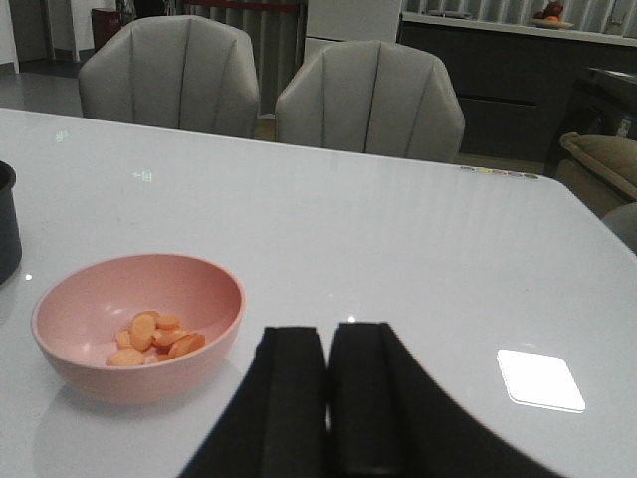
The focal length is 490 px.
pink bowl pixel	(141, 384)
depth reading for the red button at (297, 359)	No red button in view.
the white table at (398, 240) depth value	595 mm.
